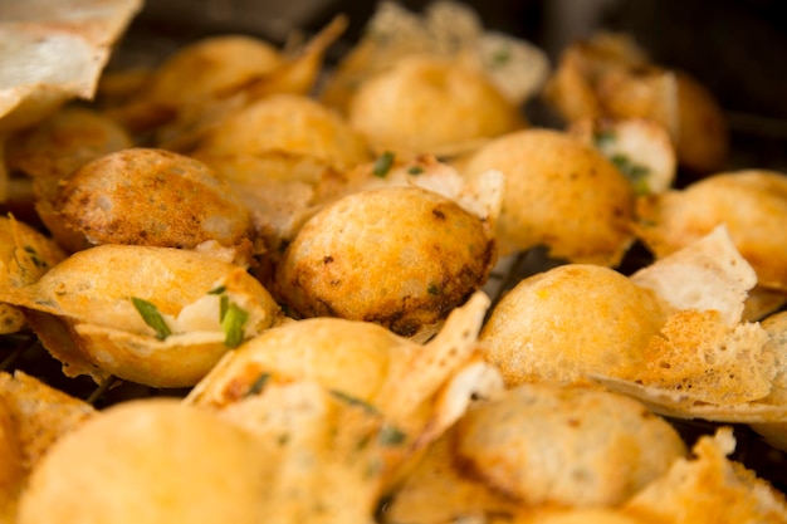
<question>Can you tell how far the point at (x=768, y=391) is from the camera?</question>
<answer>about 26.0 cm</answer>
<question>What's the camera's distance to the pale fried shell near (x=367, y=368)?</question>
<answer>about 23.7 cm</answer>
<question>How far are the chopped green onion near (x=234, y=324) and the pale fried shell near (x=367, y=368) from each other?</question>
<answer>about 3.2 cm</answer>
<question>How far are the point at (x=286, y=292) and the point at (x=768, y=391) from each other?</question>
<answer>about 10.1 cm</answer>
